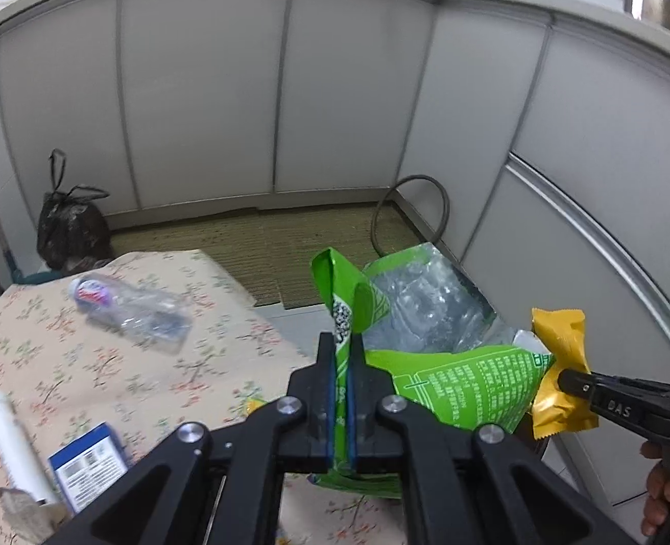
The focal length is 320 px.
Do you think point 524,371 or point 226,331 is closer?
point 524,371

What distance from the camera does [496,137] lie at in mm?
570

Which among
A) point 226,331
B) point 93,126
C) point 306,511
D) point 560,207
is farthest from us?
point 93,126

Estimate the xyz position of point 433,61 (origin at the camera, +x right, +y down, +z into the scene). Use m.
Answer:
(0.269, -0.576, 0.689)

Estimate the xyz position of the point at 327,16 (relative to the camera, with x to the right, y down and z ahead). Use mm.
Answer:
(-20, -601, 560)

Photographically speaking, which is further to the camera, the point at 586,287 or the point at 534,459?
the point at 586,287

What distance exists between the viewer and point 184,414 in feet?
0.838

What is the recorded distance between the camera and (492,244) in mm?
651

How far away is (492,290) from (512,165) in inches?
11.41

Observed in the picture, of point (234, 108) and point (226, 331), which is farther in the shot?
point (234, 108)

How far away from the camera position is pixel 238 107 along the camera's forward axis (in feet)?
2.178

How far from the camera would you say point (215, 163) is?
749 mm

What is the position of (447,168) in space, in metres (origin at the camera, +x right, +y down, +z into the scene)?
(0.294, -0.271, 0.753)

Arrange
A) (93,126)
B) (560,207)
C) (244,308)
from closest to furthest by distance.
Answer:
1. (244,308)
2. (560,207)
3. (93,126)

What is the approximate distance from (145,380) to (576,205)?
678 mm

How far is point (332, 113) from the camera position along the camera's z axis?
759 mm

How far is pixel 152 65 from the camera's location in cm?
50.4

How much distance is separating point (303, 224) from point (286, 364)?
645 mm

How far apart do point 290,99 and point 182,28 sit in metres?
0.333

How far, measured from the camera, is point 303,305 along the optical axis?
0.703 m

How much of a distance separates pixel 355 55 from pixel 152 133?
1.773 ft

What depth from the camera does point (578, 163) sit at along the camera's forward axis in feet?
1.311

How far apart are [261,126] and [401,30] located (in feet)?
1.491
